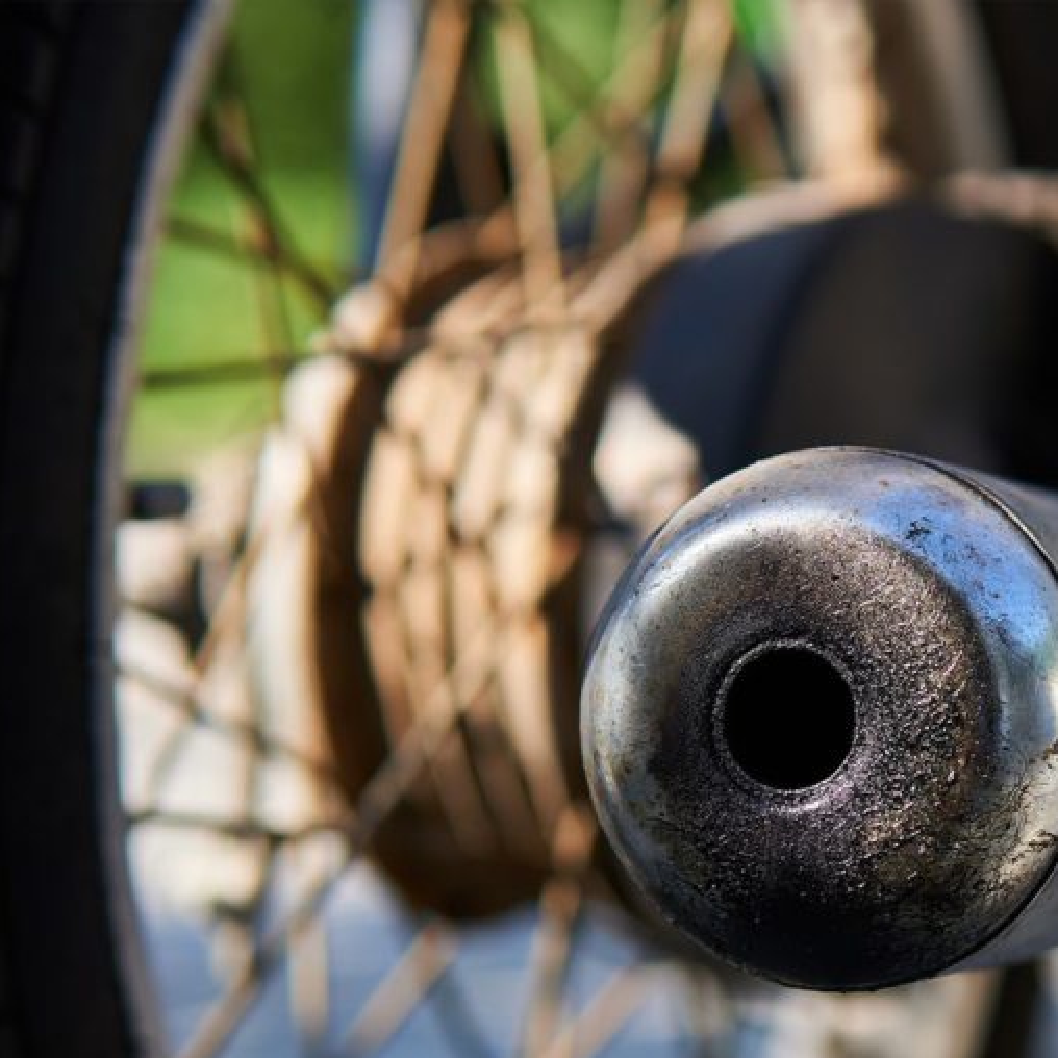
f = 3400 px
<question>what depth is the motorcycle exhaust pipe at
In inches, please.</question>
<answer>around 18.3 inches</answer>
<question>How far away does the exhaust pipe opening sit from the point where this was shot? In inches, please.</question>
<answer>around 19.0 inches</answer>
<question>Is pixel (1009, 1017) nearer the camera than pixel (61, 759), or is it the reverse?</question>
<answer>pixel (61, 759)</answer>
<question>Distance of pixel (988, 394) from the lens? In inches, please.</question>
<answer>around 33.3 inches</answer>
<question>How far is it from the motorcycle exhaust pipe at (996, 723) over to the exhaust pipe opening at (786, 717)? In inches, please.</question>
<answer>around 1.4 inches</answer>
